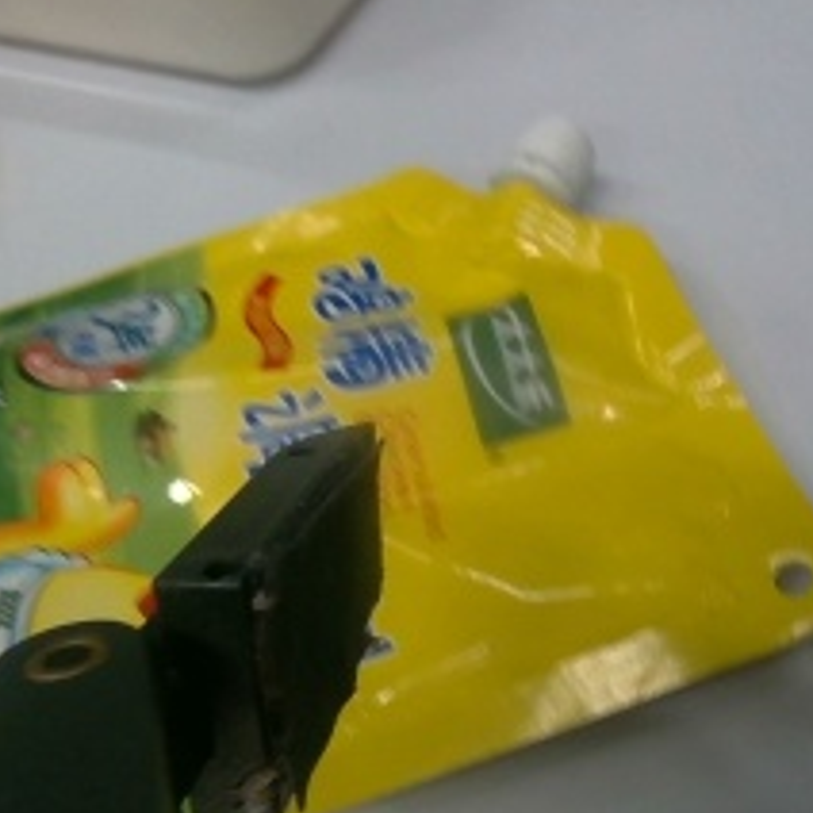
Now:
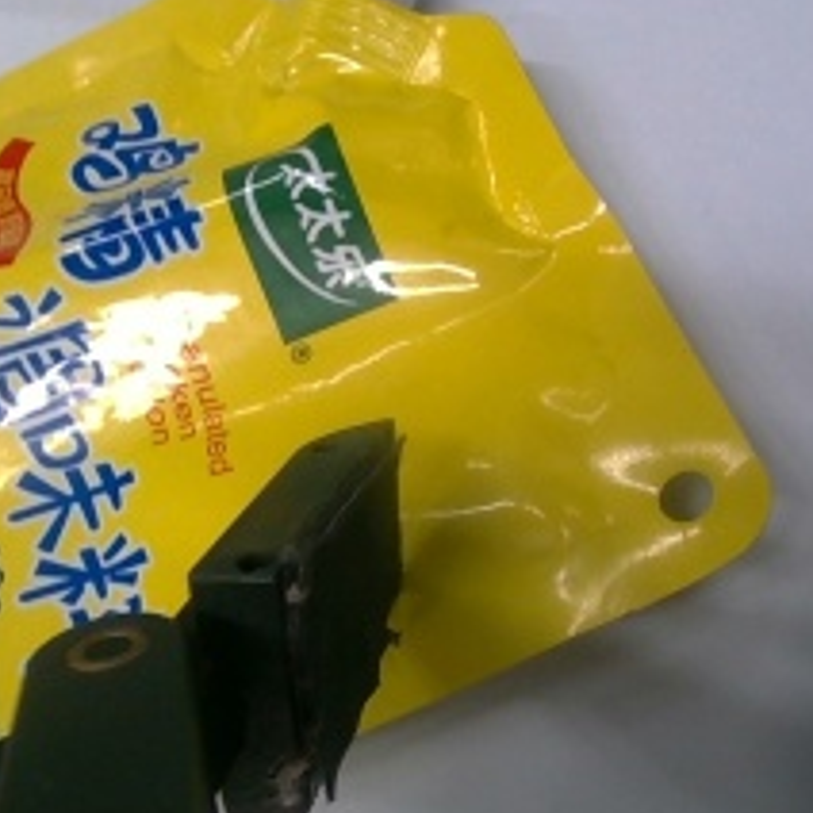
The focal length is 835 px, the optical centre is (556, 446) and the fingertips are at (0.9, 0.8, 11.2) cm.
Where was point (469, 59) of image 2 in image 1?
[622, 255]
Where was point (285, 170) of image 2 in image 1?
[494, 322]
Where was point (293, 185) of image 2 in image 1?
[501, 334]
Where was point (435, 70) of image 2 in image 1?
[596, 260]
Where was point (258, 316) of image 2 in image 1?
[466, 427]
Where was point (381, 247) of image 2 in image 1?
[561, 385]
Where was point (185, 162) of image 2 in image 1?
[406, 306]
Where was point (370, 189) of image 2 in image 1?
[554, 342]
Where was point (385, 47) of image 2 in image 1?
[559, 240]
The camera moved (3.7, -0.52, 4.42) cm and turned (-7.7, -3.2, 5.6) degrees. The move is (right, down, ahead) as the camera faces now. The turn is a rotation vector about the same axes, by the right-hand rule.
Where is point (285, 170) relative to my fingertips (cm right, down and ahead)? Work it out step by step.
Match in image 1: (494, 322)
Lens distortion: small
Without the rotation = (494, 322) rotated by (7.7, 3.2, -5.6) degrees = (522, 210)
Parallax in x = 522 − 285 = 237 px
Pixels from centre = 522 − 556 = -34 px
Depth = (focal length × move right − pixels from centre × move ahead) / parallax = (835 × 3.7 − (-34) × 4.42) / 237 = (3089.5 − (-150.28)) / 237 = 3239.78 / 237 = 13.7 cm
Right of the camera = (x − centre x) × depth / focal length = (285 − 556) × 13.7 / 835 = -4.4 cm
Down from the camera = (y − centre y) × depth / focal length = (170 − 446) × 13.7 / 835 = -4.5 cm
Offset = (right, down, depth) − fingertips = (-4.4, -4.5, 13.7) − (0.9, 0.8, 11.2) = (-5.3, -5.3, 2.5) cm
Would closing now pinch that exact spot? no
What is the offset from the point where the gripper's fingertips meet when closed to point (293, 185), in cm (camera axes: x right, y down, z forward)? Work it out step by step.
Match in image 1: (501, 334)
Lens distortion: small
Without the rotation = (501, 334) rotated by (7.7, 3.2, -5.6) degrees = (530, 221)
Parallax in x = 530 − 293 = 237 px
Pixels from centre = 530 − 556 = -26 px
Depth = (focal length × move right − pixels from centre × move ahead) / parallax = (835 × 3.7 − (-26) × 4.42) / 237 = (3089.5 − (-114.92)) / 237 = 3204.42 / 237 = 13.5 cm
Right of the camera = (x − centre x) × depth / focal length = (293 − 556) × 13.5 / 835 = -4.3 cm
Down from the camera = (y − centre y) × depth / focal length = (185 − 446) × 13.5 / 835 = -4.2 cm
Offset = (right, down, depth) − fingertips = (-4.3, -4.2, 13.5) − (0.9, 0.8, 11.2) = (-5.2, -5.0, 2.3) cm
Would closing now pinch that exact spot? no
